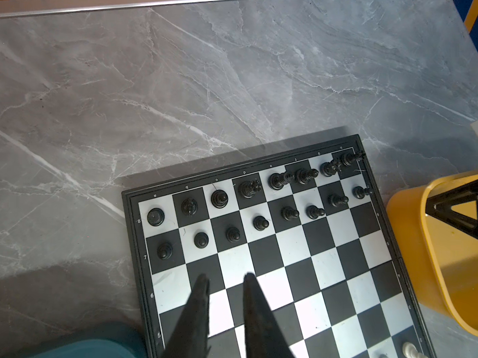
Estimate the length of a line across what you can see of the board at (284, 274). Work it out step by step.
Physical size ~ 31.5 cm
Endpoints: (141, 309), (397, 247)
Size in the image = sqrt((397 - 141)**2 + (309 - 247)**2) = 263 px
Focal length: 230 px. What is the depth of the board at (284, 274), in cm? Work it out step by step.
Distance = focal length * physical size / size in the image = 230 * 31.5 / 263 = 27.5 cm
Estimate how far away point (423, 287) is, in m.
0.271
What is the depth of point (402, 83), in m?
0.385
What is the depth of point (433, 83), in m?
0.399
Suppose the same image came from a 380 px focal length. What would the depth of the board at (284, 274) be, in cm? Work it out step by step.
Distance = focal length * physical size / size in the image = 380 * 31.5 / 263 = 45.5 cm
